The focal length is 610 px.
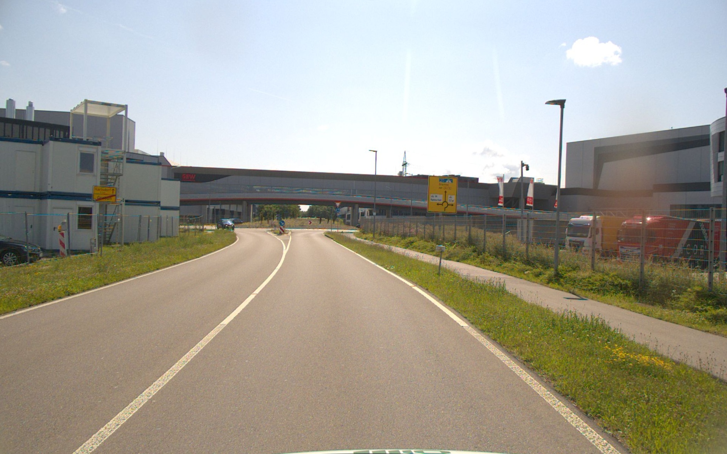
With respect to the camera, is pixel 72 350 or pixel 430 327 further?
pixel 430 327

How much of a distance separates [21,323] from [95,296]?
3.44 meters

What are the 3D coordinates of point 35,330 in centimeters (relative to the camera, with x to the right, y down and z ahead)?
(-476, 145, 871)

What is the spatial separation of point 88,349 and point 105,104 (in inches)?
1314

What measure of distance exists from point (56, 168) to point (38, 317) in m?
24.4

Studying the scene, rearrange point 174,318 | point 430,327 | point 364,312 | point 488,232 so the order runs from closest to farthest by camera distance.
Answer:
point 430,327 < point 174,318 < point 364,312 < point 488,232

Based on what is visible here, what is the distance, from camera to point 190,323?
928 cm

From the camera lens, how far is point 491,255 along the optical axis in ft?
86.0

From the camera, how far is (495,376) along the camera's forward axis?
6216mm

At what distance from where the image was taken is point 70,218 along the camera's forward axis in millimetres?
31657

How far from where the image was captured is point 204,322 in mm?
9383

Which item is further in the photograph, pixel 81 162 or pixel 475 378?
pixel 81 162

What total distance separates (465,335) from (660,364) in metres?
2.73

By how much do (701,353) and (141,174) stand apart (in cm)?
4107

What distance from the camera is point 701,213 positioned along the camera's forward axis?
42.0 ft

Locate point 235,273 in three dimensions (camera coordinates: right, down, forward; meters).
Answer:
(-4.03, 1.44, 18.42)

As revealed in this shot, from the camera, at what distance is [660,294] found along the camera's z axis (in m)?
14.2

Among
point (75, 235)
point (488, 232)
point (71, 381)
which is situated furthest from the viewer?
point (75, 235)

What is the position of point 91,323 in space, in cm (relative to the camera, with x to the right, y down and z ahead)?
(-424, 145, 932)

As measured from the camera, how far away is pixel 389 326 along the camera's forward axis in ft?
29.7

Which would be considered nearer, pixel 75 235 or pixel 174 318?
pixel 174 318

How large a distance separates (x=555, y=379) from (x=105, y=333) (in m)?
5.92

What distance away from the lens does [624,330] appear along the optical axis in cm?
941
